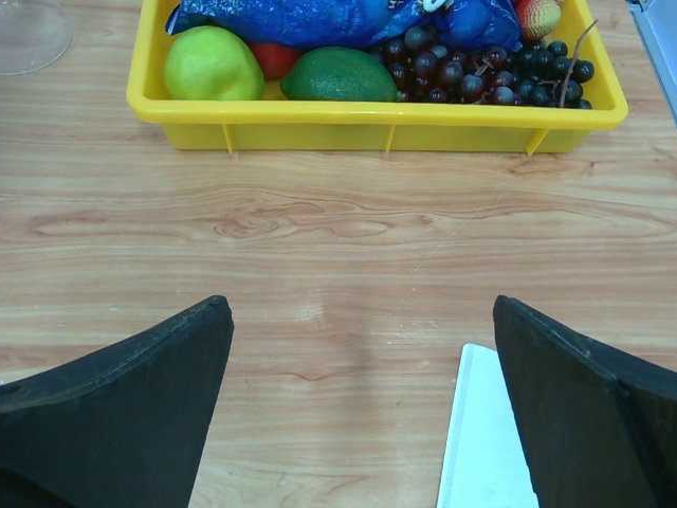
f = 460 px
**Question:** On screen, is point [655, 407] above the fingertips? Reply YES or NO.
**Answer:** NO.

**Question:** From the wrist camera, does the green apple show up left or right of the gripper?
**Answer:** left

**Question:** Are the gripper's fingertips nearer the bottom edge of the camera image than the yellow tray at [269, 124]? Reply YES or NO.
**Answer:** YES.

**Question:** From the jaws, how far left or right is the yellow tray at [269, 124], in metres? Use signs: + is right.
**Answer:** -0.066

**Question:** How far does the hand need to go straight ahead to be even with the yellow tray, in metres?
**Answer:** 0.203

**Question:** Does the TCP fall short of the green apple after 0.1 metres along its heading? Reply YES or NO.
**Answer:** YES.

